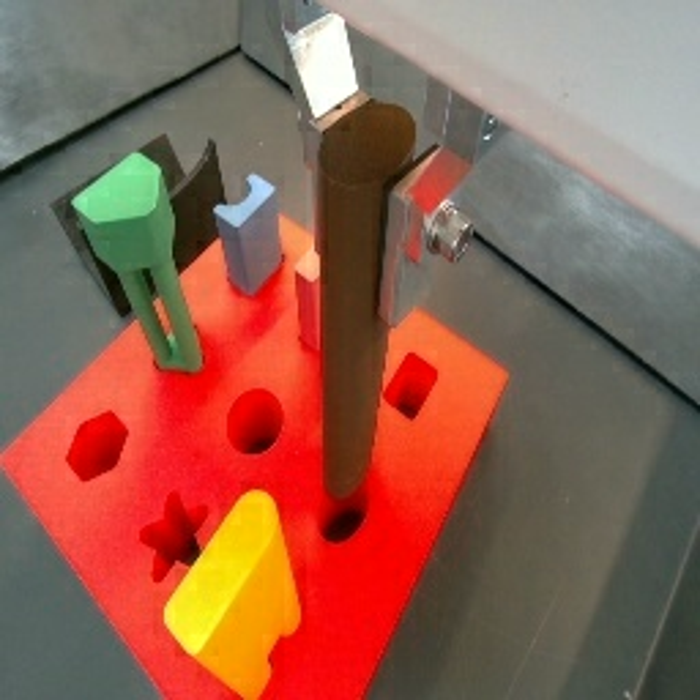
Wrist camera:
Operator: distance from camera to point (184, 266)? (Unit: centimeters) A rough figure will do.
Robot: 40 cm
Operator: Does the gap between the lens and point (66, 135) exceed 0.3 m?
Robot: yep
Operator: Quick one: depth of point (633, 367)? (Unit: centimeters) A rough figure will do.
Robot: 34 cm
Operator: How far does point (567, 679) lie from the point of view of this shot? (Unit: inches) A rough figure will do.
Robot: 10 in
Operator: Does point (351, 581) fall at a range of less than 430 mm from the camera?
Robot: yep
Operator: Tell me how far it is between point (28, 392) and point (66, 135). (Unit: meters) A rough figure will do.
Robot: 0.26 m
